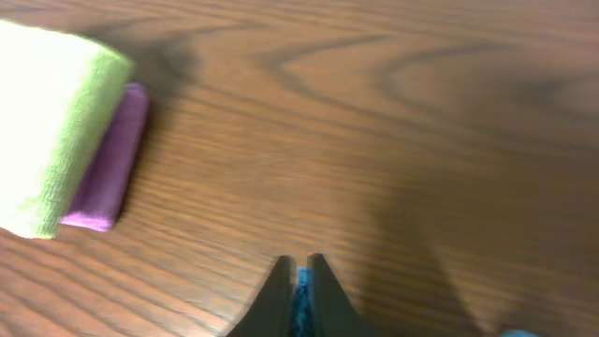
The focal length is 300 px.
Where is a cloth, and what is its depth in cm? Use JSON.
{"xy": [65, 75], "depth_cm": 17.6}
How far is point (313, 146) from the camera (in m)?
0.225
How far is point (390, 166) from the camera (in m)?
0.212
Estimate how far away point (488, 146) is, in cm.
20.6
